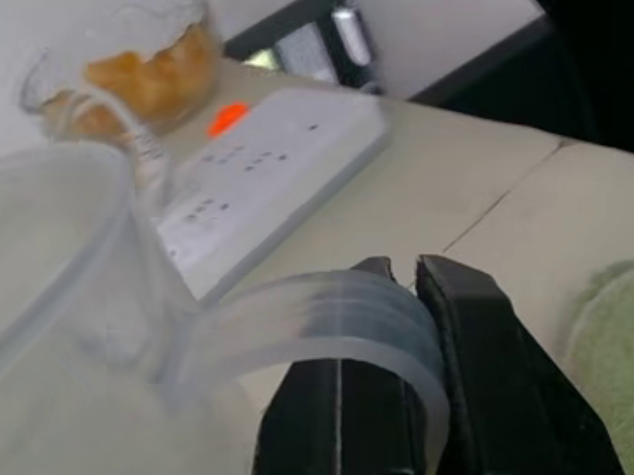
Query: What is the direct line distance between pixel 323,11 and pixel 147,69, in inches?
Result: Somewhere around 15.1 inches.
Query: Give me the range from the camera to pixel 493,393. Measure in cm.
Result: Roughly 6.4 centimeters.
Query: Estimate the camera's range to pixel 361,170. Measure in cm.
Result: About 38.1 centimeters.
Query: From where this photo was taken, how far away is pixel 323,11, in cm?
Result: Roughly 83.6 centimeters.
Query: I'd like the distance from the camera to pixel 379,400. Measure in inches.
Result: Approximately 2.5 inches.
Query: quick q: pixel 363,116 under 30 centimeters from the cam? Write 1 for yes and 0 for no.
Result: 0
